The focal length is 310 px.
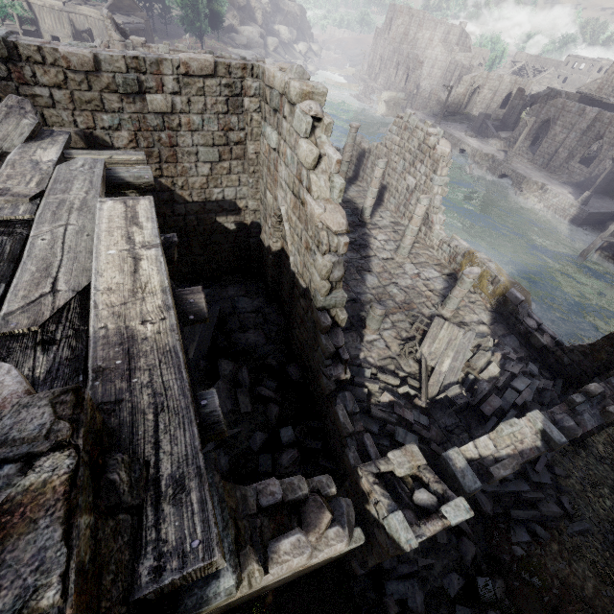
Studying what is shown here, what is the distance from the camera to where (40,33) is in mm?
37750

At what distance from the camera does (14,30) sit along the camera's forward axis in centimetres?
3609

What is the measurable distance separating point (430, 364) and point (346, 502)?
6.96m

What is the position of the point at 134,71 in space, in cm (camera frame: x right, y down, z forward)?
(-407, -557, 725)

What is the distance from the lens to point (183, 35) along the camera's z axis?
63.2m

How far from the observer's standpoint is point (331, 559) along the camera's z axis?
5637 millimetres

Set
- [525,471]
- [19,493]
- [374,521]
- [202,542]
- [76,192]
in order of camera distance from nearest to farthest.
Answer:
1. [19,493]
2. [202,542]
3. [76,192]
4. [374,521]
5. [525,471]

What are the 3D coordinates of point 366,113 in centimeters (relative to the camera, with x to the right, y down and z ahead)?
(1044, -3365, 5344)

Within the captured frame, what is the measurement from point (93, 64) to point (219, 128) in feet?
9.76

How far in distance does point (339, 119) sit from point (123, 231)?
172 ft

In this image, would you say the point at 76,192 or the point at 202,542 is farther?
the point at 76,192

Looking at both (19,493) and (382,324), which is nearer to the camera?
(19,493)

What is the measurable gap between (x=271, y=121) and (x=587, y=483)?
577 inches

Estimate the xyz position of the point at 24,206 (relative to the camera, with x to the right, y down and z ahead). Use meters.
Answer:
(-3.70, -1.31, 4.02)

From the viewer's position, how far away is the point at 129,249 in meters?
3.36

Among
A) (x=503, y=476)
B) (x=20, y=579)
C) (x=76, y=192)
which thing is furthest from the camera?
(x=503, y=476)

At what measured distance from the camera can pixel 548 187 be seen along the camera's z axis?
107 ft

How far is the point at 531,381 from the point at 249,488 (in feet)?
34.5

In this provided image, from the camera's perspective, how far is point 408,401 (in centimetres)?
916

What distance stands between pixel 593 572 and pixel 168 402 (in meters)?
11.6

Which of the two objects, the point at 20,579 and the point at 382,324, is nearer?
the point at 20,579

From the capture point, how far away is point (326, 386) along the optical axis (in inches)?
291

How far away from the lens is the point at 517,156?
3881 centimetres
